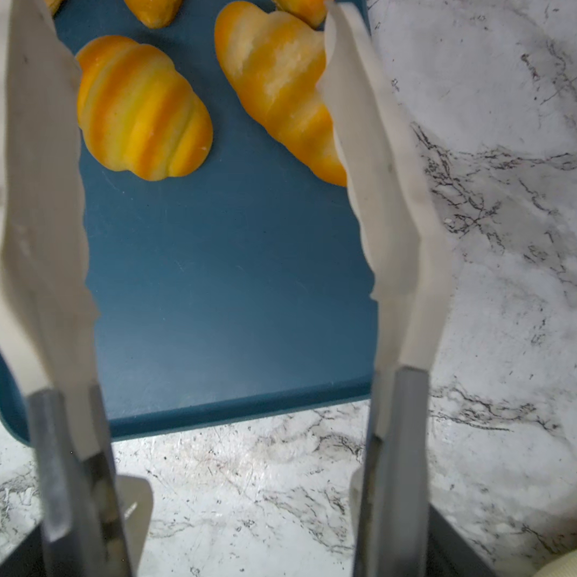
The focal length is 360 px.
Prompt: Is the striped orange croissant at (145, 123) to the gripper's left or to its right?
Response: Left

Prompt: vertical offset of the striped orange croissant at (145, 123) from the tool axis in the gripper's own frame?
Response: 6.9 cm up

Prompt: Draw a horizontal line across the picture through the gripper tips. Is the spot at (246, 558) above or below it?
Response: Below

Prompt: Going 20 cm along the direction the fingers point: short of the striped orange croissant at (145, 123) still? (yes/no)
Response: No

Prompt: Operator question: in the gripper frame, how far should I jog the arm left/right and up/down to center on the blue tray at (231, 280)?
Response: 0.7 cm to the left / 2.0 cm down

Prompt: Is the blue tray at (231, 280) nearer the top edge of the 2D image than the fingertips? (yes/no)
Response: Yes

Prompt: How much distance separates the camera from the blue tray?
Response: 23.6 cm

